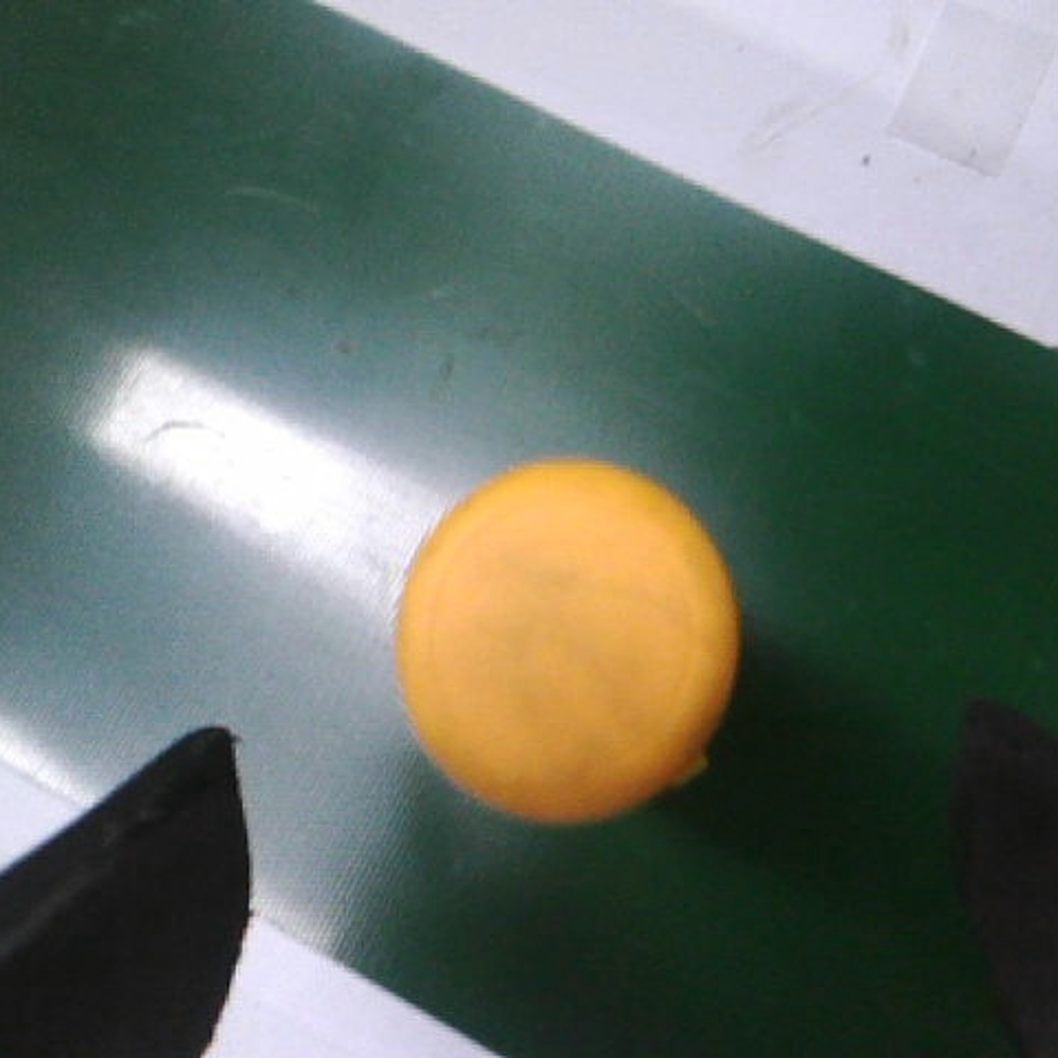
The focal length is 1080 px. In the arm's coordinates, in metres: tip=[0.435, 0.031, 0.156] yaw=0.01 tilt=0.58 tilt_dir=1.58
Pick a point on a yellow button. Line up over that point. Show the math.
Yellow button: at (567, 611)
Spot straight below the gripper: (616, 801)
Offset right in the image ≈ -0.005 m
Offset up in the image ≈ 0.020 m
Image right, in the arm's axes = (cos(yaw), sin(yaw)) = (cos(0.01), sin(0.01)) = (1.000, 0.010)
Image up, in the arm's axes = (-sin(yaw), cos(yaw)) = (-0.010, 1.000)
Move = offset right × image right + offset up × image up = -0.005 × (1.000, 0.010) + 0.020 × (-0.010, 1.000) = (-0.005, 0.020) m
Target = tip + move = (0.435, 0.031) + (-0.005, 0.020) = (0.430, 0.051) m
Length of the move = √((-0.005)² + 0.020²) = 0.021 m
Lined up to begin with (within 0.02 m)? 0.021 ≥ 0.02, so no
